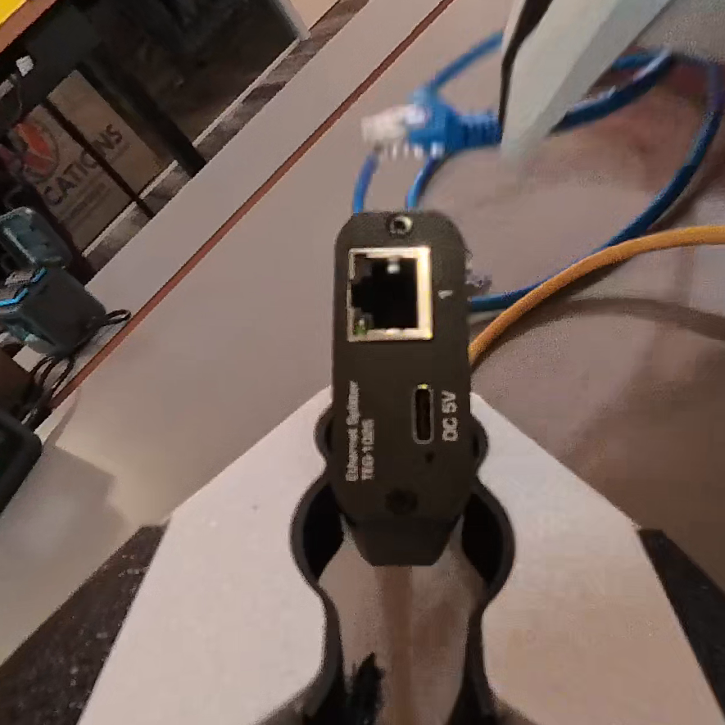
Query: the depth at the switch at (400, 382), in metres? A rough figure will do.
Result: 0.10 m
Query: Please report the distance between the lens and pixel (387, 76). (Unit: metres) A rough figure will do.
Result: 0.53 m
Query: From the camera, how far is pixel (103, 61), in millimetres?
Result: 1933 mm
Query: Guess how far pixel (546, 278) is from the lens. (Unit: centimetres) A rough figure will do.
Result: 26 cm
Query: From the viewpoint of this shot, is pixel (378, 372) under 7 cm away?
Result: no
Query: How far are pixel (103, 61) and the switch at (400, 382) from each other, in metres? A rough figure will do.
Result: 2.10 m
